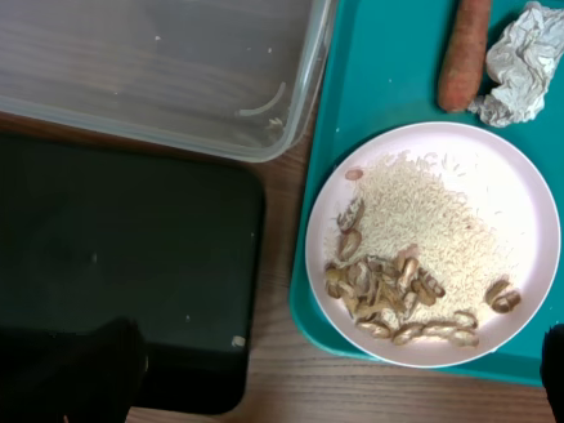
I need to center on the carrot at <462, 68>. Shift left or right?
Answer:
Right
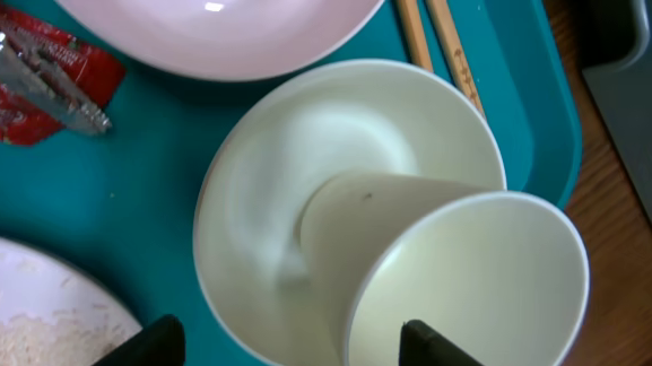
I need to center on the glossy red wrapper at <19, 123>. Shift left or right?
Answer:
Left
